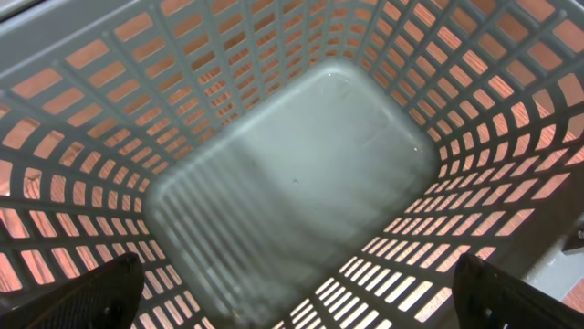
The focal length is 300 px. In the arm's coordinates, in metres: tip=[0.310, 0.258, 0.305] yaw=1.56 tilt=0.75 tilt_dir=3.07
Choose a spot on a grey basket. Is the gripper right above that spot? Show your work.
Grey basket: pixel (132, 76)
Where the gripper would land: (279, 258)
Error right in the picture ≈ -0.125 m
Error up in the picture ≈ 0.143 m
Picture right, in the arm's axes = (cos(yaw), sin(yaw)) = (cos(1.56), sin(1.56)) = (0.011, 1.000)
Picture up, in the arm's axes = (-sin(yaw), cos(yaw)) = (-1.000, 0.011)
Move = error right · picture right + error up · picture up = -0.125 · (0.011, 1.000) + 0.143 · (-1.000, 0.011) = (-0.144, -0.123) m
Target = tip + move = (0.310, 0.258) + (-0.144, -0.123) = (0.166, 0.135) m
Length of the move = √((-0.144)² + (-0.123)²) = 0.189 m
Lined up (within 0.02 m)? 0.189 ≥ 0.02, so no
